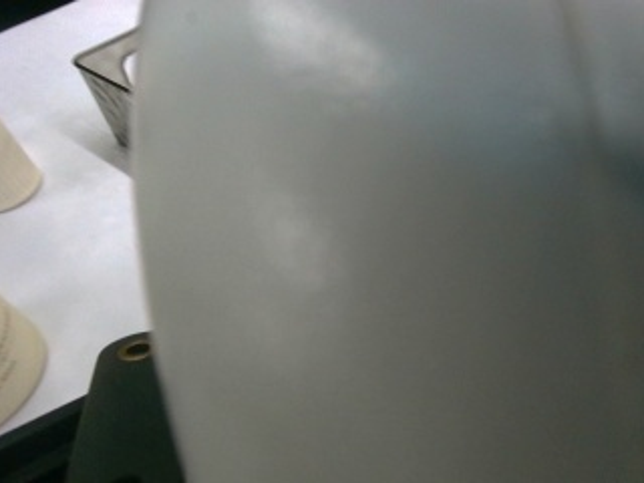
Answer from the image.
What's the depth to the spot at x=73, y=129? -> 40.0 centimetres
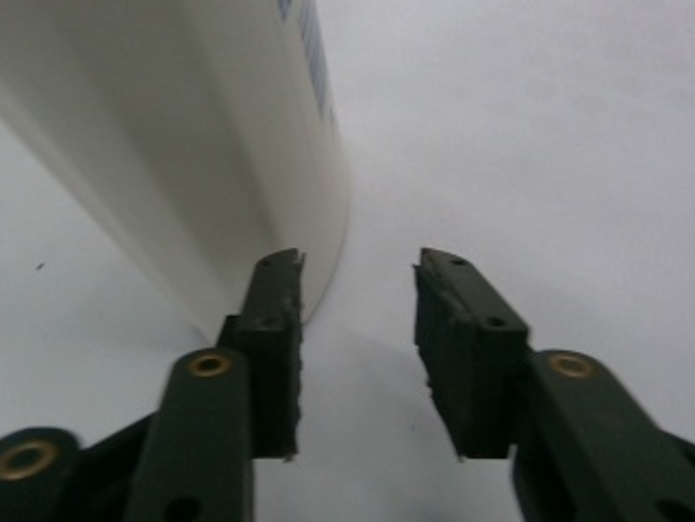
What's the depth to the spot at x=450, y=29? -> 20.5 centimetres
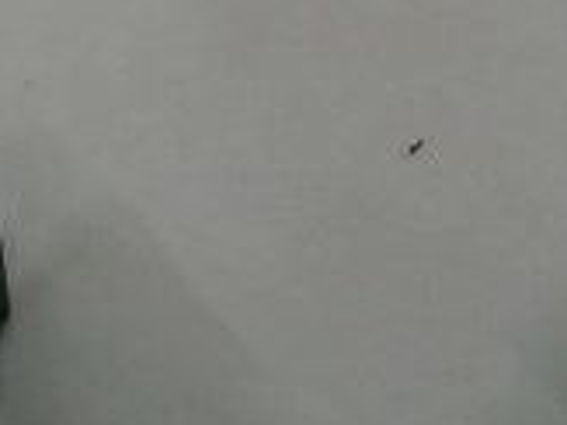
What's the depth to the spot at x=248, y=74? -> 11.1 centimetres
